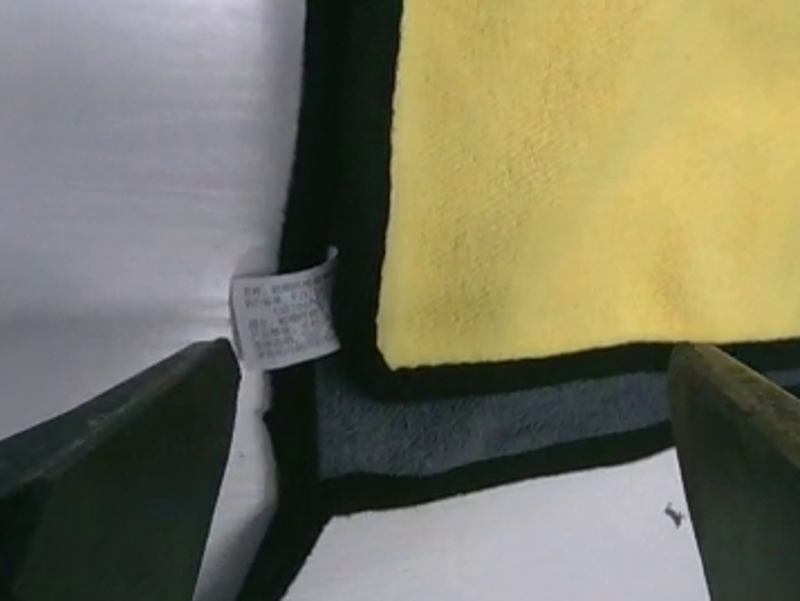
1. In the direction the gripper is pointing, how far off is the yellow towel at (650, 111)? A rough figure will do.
9 centimetres.
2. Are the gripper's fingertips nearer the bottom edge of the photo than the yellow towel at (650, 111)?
Yes.
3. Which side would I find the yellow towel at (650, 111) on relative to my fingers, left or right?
Right.
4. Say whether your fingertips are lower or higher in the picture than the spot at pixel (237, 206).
Lower.
